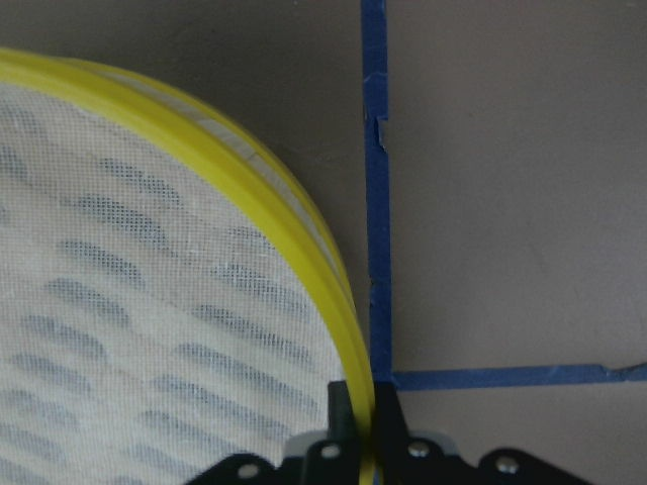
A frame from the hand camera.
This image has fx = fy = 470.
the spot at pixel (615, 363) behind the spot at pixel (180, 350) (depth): 0.050 m.
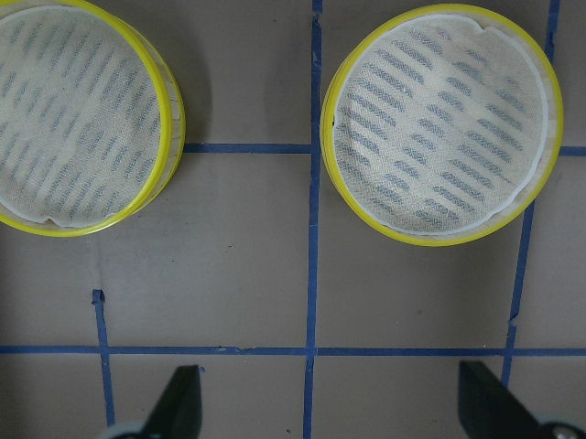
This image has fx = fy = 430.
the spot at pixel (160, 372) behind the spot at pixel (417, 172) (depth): 0.075 m.
